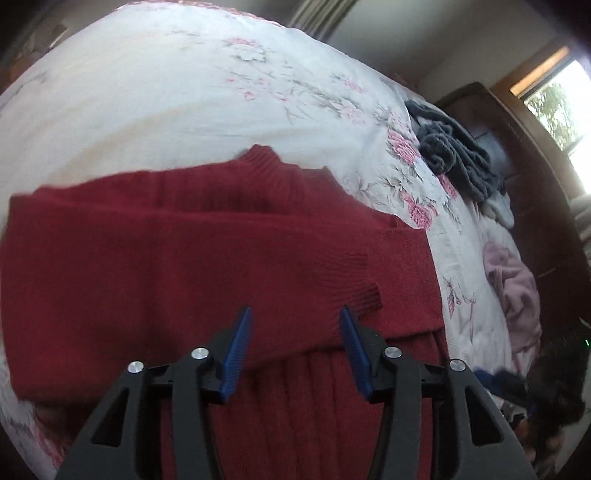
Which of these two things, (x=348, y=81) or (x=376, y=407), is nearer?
(x=376, y=407)

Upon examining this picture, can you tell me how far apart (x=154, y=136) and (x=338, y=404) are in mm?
341

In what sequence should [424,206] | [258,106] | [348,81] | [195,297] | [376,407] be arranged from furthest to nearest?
[348,81], [424,206], [258,106], [376,407], [195,297]

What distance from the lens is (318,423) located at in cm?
15.5

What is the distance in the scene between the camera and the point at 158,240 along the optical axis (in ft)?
0.512

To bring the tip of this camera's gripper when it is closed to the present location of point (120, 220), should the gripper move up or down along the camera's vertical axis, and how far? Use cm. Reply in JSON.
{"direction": "up", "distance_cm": 6.0}

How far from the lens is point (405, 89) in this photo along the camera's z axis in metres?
0.974

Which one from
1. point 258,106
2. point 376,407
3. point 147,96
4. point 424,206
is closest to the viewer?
point 376,407

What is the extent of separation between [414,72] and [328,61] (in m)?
1.320

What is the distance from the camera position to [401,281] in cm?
27.8

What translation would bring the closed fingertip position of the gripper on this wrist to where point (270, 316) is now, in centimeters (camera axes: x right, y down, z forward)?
(-2.0, 1.8, 4.8)

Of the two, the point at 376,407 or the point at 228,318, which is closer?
the point at 228,318

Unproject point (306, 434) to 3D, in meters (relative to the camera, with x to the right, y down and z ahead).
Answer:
(0.009, 0.155, 0.146)

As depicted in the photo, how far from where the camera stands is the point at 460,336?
1.020ft

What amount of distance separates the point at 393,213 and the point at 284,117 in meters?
0.251

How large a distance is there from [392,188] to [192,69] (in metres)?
0.453

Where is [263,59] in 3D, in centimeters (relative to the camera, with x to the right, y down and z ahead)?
(-8.6, -50.9, 43.5)

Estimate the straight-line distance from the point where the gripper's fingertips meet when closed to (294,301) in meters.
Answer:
0.065

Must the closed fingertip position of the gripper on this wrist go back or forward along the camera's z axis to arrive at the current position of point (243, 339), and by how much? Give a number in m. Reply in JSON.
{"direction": "back", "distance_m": 0.035}

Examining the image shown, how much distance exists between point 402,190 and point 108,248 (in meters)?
0.470

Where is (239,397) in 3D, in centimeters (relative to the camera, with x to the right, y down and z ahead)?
(-4.1, 10.8, 13.9)

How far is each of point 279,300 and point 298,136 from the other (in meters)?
0.268

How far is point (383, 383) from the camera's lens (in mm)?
63

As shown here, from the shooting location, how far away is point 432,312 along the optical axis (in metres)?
0.283

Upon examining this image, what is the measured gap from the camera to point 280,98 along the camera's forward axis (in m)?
0.376

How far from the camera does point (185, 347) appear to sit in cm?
13.5

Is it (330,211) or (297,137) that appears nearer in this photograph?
(330,211)
